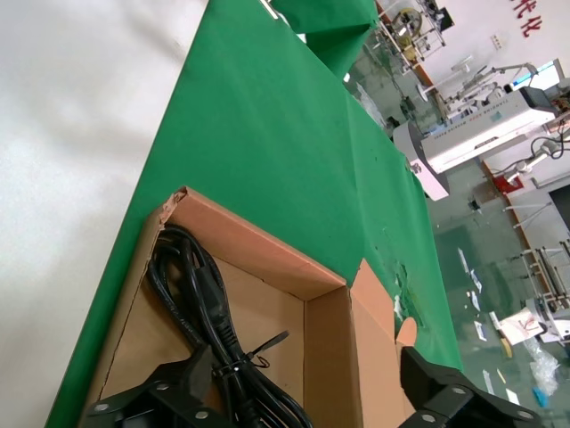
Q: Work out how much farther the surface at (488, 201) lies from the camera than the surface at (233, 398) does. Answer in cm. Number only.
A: 512.7
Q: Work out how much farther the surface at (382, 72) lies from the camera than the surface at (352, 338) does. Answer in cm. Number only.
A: 383.9
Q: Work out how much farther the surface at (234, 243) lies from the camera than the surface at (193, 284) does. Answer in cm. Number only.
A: 4.1
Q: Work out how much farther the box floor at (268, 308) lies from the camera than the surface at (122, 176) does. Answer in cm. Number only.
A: 5.7
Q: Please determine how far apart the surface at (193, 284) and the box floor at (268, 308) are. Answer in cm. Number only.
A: 9.8
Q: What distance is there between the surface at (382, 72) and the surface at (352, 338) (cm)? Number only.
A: 438.1
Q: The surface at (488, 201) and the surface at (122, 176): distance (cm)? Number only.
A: 604.2
